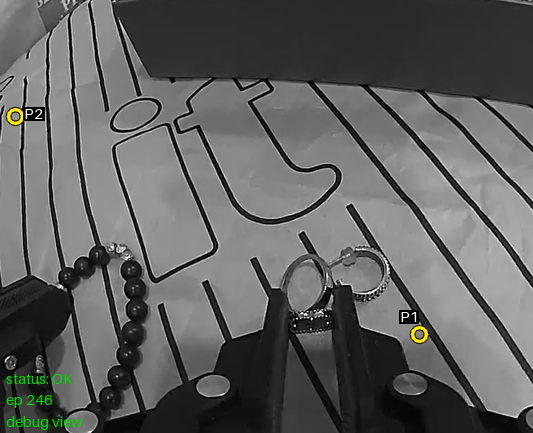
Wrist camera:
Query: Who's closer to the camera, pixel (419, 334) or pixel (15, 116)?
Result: Pixel (419, 334) is in front.
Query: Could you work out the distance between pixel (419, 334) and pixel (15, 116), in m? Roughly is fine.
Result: It's about 0.25 m.
